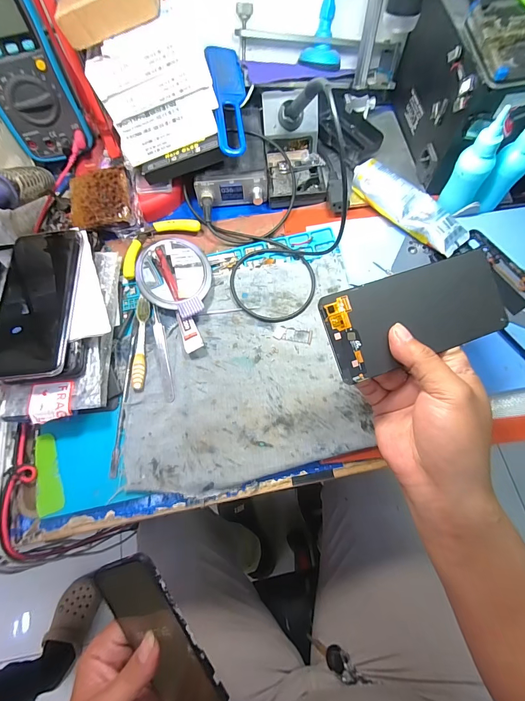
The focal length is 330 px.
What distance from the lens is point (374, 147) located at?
1.382 feet

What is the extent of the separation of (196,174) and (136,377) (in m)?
0.247

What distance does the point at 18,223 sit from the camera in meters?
0.378

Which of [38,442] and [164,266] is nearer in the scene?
[38,442]

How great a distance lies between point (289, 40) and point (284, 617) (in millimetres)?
847

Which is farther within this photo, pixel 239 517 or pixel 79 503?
pixel 239 517

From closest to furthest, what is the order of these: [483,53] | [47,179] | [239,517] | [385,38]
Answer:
[483,53] < [47,179] < [385,38] < [239,517]

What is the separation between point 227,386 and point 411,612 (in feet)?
1.287

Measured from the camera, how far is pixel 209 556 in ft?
1.740

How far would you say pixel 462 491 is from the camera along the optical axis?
0.219 meters

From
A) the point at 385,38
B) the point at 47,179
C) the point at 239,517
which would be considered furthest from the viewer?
the point at 239,517

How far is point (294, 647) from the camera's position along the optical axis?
1.653ft

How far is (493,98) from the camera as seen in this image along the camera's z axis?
312 mm

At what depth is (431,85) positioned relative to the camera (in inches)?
15.06

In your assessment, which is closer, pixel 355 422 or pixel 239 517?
pixel 355 422

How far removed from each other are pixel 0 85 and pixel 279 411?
0.457 m

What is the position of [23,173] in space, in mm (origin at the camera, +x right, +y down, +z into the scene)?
(-242, -180, 338)

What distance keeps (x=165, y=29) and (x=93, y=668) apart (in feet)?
1.803

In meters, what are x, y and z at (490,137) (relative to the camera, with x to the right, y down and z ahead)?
(0.218, -0.204, 0.319)

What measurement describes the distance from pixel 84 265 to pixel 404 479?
0.354m

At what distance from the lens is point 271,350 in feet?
1.161

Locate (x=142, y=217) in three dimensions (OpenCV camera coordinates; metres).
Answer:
(-0.146, -0.162, 0.406)

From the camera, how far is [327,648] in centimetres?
45.7
